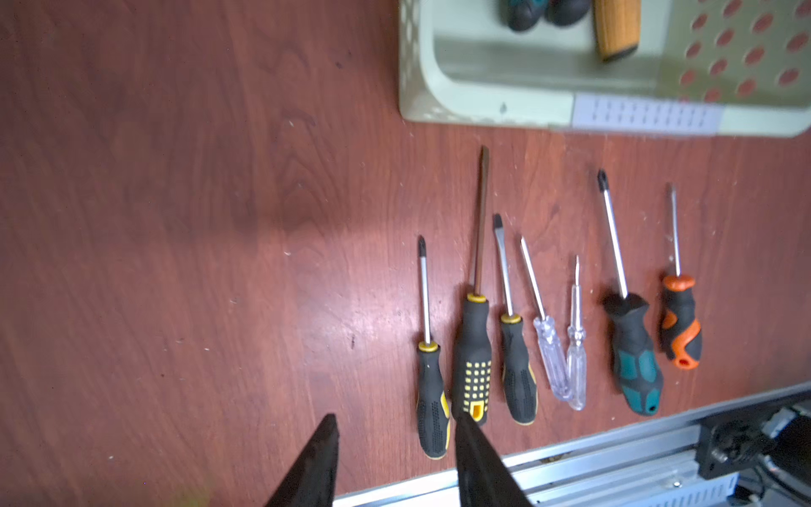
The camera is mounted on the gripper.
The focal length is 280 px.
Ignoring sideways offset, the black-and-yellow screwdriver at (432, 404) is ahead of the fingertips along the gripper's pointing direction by 8.1 centimeters.
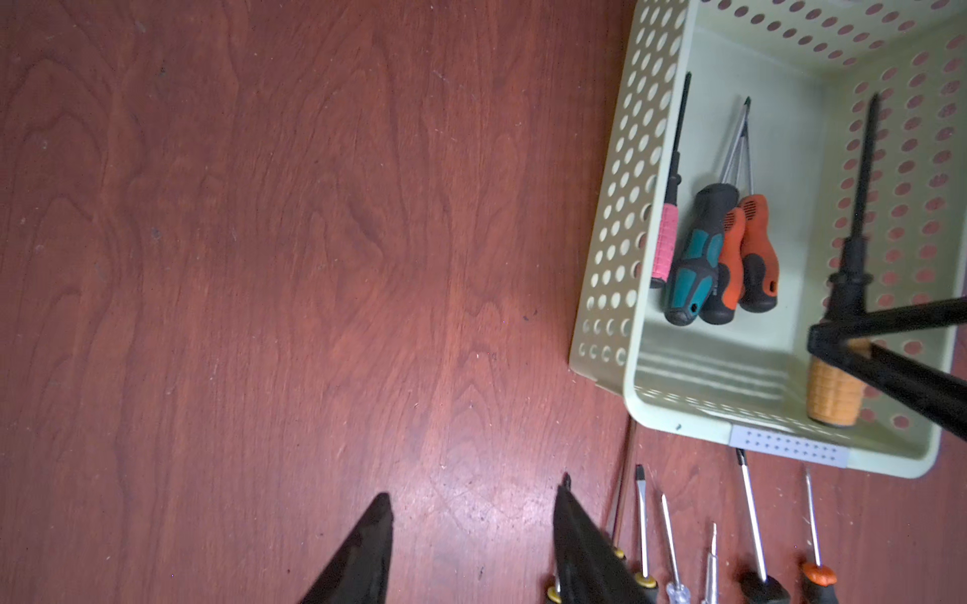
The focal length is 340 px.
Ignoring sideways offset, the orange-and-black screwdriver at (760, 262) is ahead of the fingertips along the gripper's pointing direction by 17.4 centimeters.
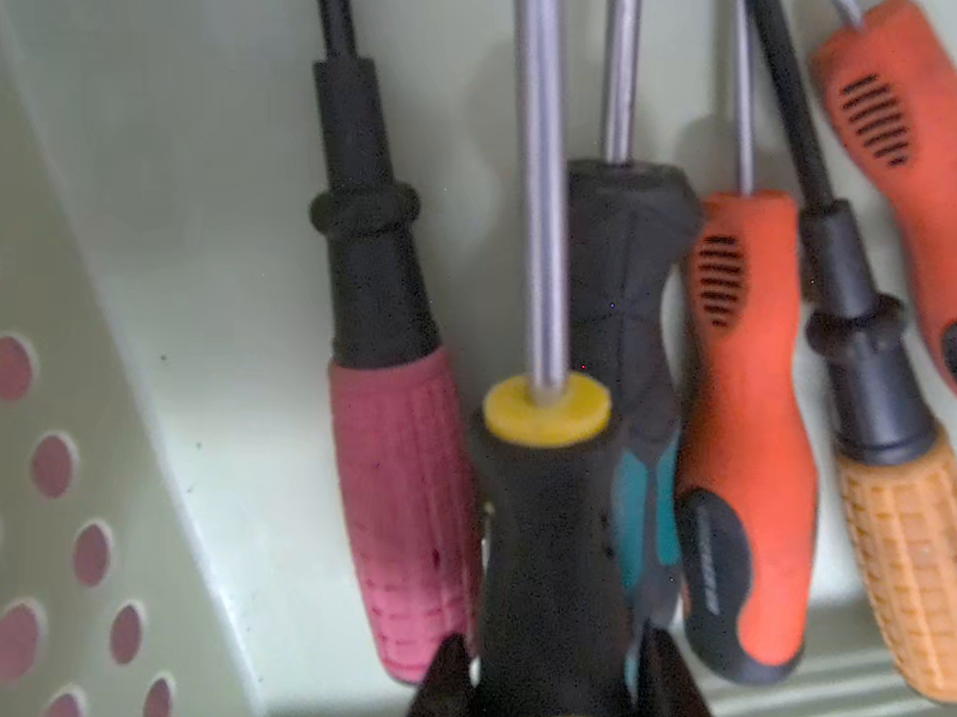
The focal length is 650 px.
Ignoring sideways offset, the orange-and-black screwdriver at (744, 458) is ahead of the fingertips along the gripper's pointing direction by 2.3 centimeters.
